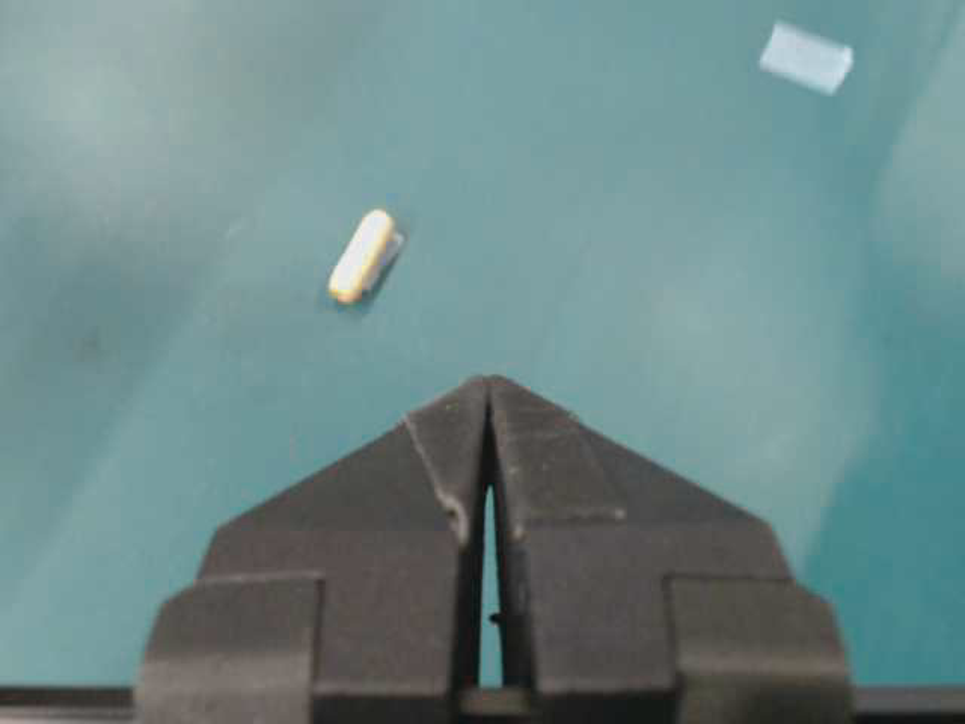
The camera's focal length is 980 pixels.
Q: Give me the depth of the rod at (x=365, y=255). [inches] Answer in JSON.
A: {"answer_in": 9.0}
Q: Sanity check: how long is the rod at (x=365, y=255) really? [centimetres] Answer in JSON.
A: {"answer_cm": 2.4}
